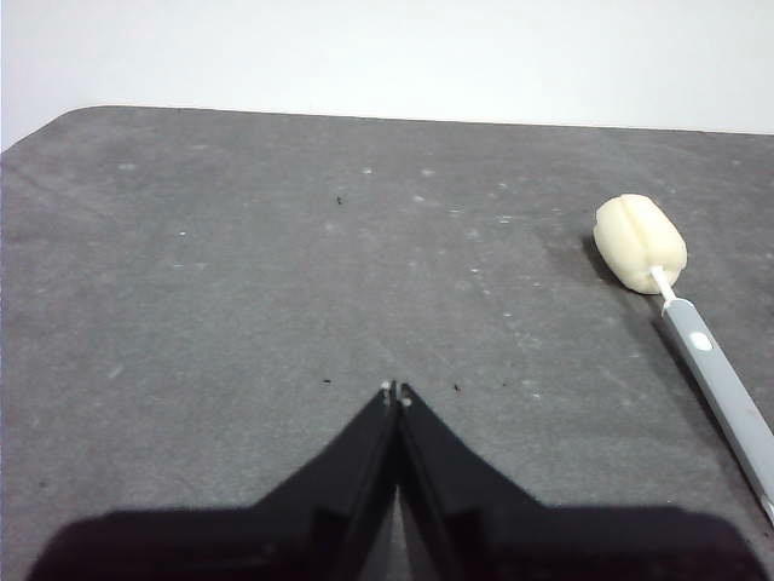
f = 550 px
### To extend this photo's scene beyond the handle, continuing away from the gripper, should I add canvas on the right or left edge?
right

### If you scatter-plot the objects' pixel coordinates on matplotlib's default y-up axes without inverting them, which of the sponge or the handle is plotted higher?
the handle

### Sweeping a ruler's edge top-to-bottom across the picture, which object does it meet first, the sponge or the handle?
the sponge

